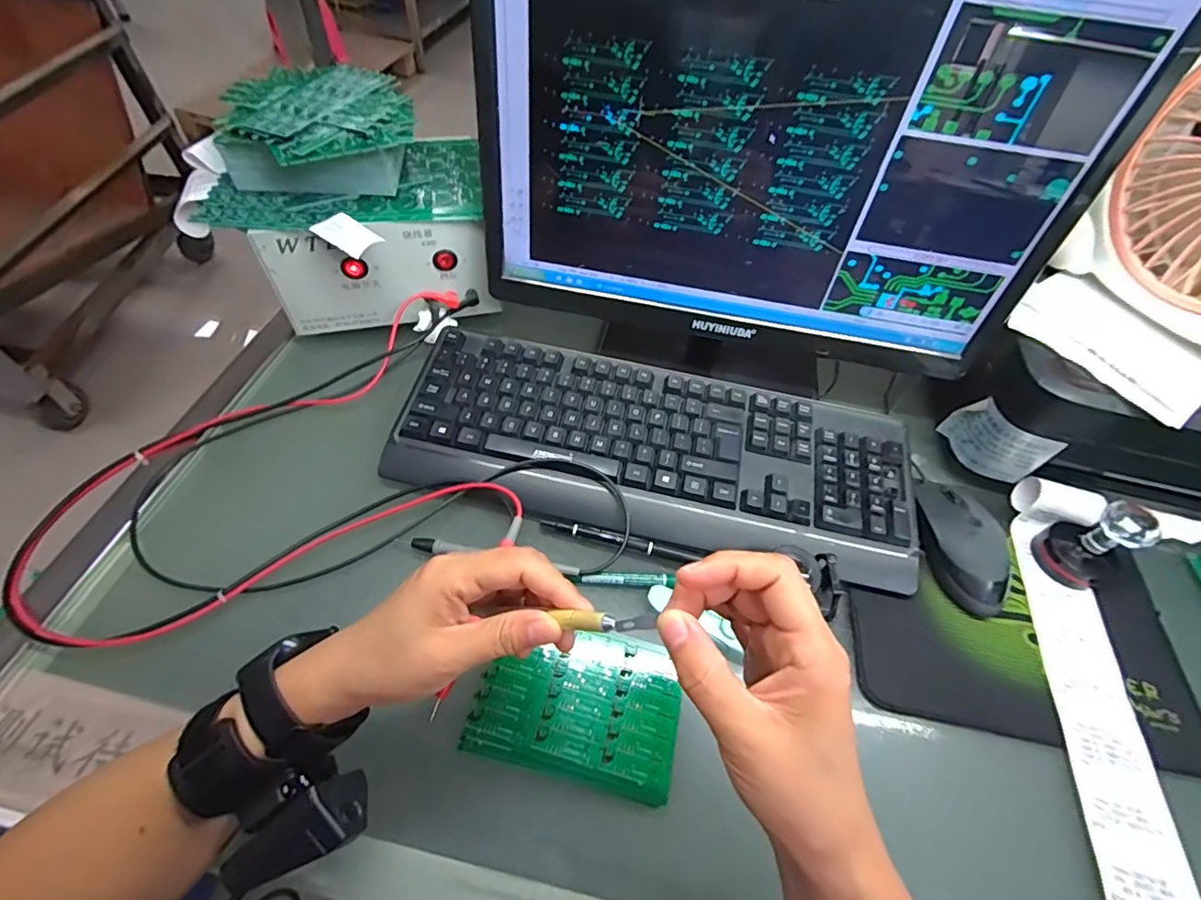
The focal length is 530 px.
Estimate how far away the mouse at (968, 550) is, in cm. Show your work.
Edges: (951, 486), (981, 618)
Physical span: about 11.2 cm
Span in the image = sqrt((981 - 951)^2 + (618 - 486)^2) = 135 px
Distance from the camera = focal length * physical span / span in the image = 530 * 11.2 / 135 = 44.0 cm
